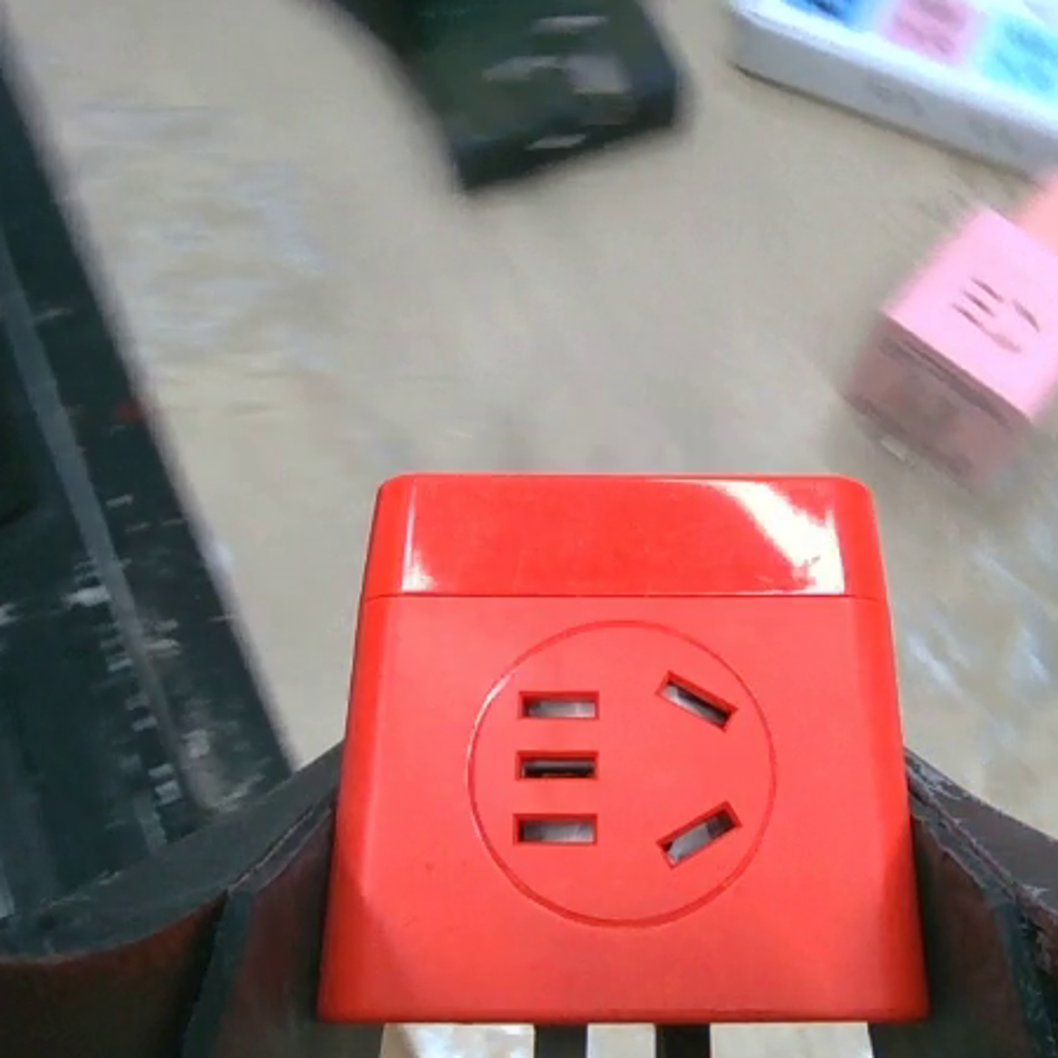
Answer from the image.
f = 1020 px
Prompt: What width must the gripper clear to close on the red cube adapter, in m? Tell me briefly.
Response: Around 0.059 m across.

Prompt: In this picture, how far from the camera is the red cube adapter, in m? Tell me briefly.
Response: Estimated at 0.103 m.

